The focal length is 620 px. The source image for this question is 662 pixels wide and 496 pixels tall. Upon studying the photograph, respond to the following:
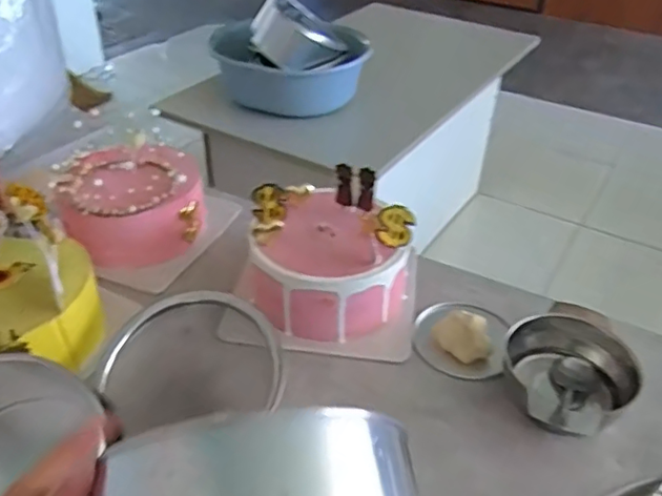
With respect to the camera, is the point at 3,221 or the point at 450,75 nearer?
the point at 3,221

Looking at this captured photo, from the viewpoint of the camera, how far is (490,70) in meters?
1.657

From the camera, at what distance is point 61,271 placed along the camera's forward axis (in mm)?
608

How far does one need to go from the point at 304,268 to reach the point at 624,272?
1.204 m

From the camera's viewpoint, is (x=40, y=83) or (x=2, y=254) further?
(x=40, y=83)

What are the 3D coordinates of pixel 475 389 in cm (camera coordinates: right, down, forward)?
(14.9, 14.6, 63.6)

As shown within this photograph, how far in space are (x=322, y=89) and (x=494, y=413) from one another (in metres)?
0.800

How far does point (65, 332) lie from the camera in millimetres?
590

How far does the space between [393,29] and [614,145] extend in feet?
2.775

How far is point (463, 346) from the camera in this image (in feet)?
2.120

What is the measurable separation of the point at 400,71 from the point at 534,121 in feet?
2.048

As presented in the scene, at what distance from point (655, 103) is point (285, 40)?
6.596ft

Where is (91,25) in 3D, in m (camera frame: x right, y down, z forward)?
(-0.987, -0.917, 2.548)

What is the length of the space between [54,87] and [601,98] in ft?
7.589

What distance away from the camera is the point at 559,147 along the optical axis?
2095 mm

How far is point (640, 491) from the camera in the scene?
16.85 inches

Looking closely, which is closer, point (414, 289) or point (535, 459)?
point (535, 459)

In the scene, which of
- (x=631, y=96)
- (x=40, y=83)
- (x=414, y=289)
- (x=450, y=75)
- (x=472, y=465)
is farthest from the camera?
(x=631, y=96)

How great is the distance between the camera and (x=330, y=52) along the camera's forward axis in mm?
1193

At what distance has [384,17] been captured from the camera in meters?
1.739

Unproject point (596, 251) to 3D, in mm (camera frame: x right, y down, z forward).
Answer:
(683, 9, 1588)

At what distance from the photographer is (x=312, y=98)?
125.0cm

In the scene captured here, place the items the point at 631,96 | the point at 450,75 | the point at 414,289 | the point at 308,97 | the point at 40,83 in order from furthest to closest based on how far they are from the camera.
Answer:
1. the point at 631,96
2. the point at 450,75
3. the point at 308,97
4. the point at 40,83
5. the point at 414,289
